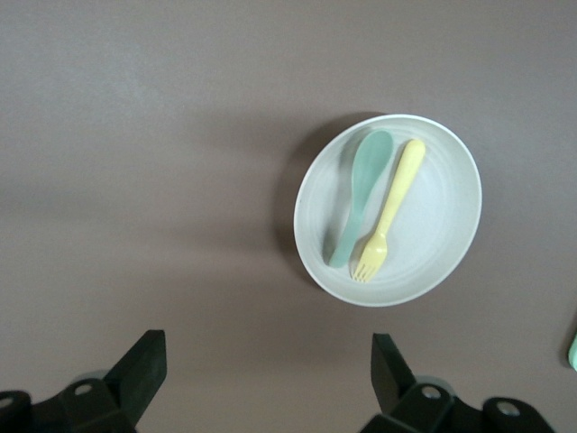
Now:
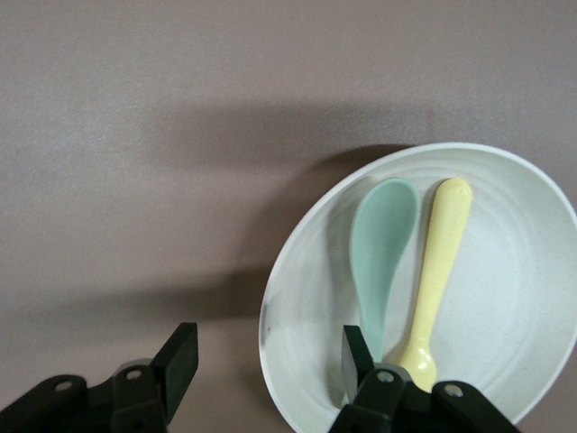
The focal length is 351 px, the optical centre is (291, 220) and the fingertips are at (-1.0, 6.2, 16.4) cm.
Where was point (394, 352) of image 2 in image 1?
[365, 238]
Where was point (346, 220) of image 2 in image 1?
[353, 150]
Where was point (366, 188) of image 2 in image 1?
[367, 134]
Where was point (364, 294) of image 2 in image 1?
[355, 198]
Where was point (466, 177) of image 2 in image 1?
[423, 140]
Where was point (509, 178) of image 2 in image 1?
[447, 145]
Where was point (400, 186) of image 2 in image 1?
[385, 136]
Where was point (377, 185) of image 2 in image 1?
[373, 131]
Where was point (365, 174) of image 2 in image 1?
[367, 125]
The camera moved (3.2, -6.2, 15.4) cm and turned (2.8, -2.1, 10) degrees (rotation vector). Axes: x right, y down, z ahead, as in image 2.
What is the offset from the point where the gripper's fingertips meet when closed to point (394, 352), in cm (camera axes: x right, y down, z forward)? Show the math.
Same point in image 1: (365, 238)
Lens distortion: small
Corrected for the turn = (365, 238) rotated by (-2.8, 2.1, -10) degrees = (382, 241)
Disparity in y = 241 - 352 = -111 px
Pixels from centre = 241 - 220 = 21 px
Depth = (focal length * move down - pixels from centre * move ahead) / disparity = (351 * (-6.2) - 21 * 15.4) / (-111) = (-2176.2 - 323.4) / (-111) = -2499.6 / (-111) = 22.5 cm
Right of the camera = (x - centre x) * depth / focal length = (394 - 291) * 22.5 / 351 = 6.6 cm
Down from the camera = (y - centre y) * depth / focal length = (352 - 220) * 22.5 / 351 = 8.5 cm
From the fingertips = (right, down, depth) - fingertips = (6.6, 8.5, 22.5) - (-1.0, 6.2, 16.4) = (7.6, 2.3, 6.1) cm
Would closing now pinch that exact spot? no
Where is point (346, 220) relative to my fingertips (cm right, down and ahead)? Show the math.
Same point in image 1: (353, 150)
Lens distortion: small
Corrected for the turn = (353, 150) rotated by (-2.8, 2.1, -10) degrees = (354, 156)
Disparity in y = 156 - 220 = -64 px
Pixels from centre = 156 - 220 = -64 px
Depth = (focal length * move down - pixels from centre * move ahead) / disparity = (351 * (-6.2) - (-64) * 15.4) / (-64) = (-2176.2 - (-985.6)) / (-64) = -1190.6 / (-64) = 18.6 cm
Right of the camera = (x - centre x) * depth / focal length = (346 - 291) * 18.6 / 351 = 2.9 cm
Down from the camera = (y - centre y) * depth / focal length = (220 - 220) * 18.6 / 351 = 0.0 cm
From the fingertips = (right, down, depth) - fingertips = (2.9, 0.0, 18.6) - (-1.0, 6.2, 16.4) = (3.9, -6.2, 2.2) cm
Would closing now pinch that exact spot? no
